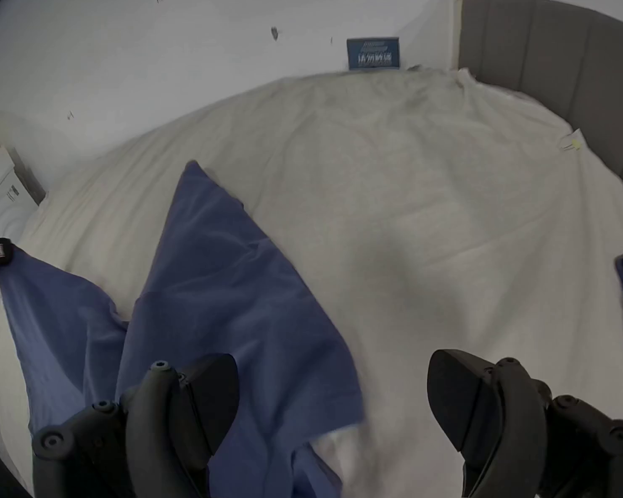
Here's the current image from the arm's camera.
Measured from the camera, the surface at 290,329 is 16 centimeters away.
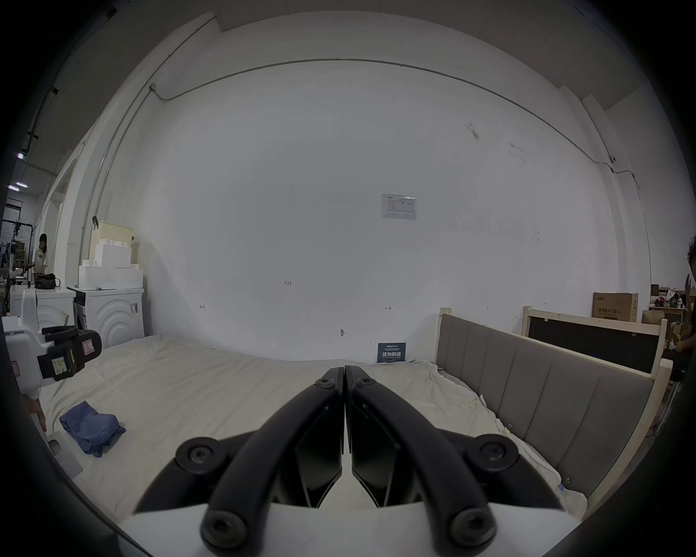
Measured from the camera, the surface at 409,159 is 122 centimeters away.
